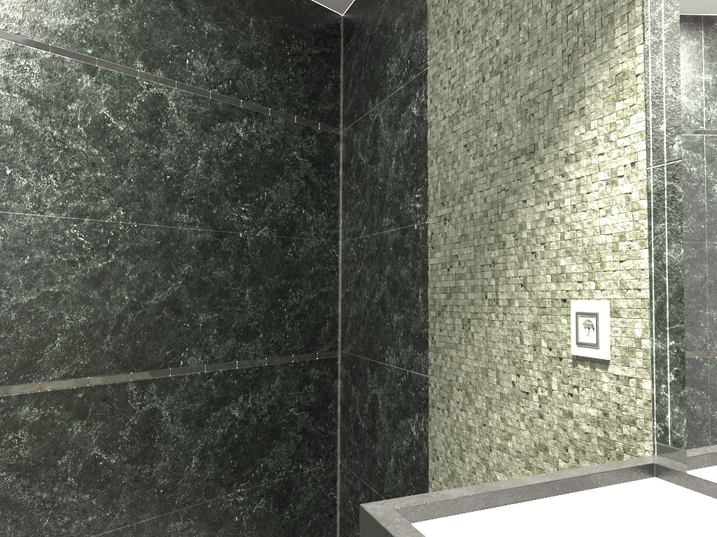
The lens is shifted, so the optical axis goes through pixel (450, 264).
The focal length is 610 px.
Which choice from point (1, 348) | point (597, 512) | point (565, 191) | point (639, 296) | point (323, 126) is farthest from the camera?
point (323, 126)

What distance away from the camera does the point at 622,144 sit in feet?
4.32

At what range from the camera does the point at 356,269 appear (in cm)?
288

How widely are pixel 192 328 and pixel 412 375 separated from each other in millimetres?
909

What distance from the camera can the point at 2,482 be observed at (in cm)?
191

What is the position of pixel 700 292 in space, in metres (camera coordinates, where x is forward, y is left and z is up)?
(1.08, -0.44, -0.05)

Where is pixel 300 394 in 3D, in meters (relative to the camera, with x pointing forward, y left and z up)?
(2.87, 0.70, -0.61)

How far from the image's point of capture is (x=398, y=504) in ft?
3.06

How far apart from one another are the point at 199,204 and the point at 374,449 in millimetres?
1252

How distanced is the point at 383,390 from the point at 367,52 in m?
1.52

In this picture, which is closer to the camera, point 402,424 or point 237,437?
point 402,424

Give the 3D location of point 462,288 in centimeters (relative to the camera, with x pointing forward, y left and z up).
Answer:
(194, -4, -8)

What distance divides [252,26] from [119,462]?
1.86 metres

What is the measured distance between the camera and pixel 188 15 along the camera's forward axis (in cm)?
245

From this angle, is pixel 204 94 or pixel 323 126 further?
pixel 323 126

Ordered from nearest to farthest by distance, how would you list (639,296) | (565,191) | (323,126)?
(639,296), (565,191), (323,126)

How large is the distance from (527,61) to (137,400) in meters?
1.82

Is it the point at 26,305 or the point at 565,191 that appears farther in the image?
the point at 26,305

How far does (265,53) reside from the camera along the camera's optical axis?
2.75 metres

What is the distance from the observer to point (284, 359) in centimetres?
280

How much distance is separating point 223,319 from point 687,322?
6.56ft

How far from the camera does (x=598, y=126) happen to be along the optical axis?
1.39 m

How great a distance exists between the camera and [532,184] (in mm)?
1615
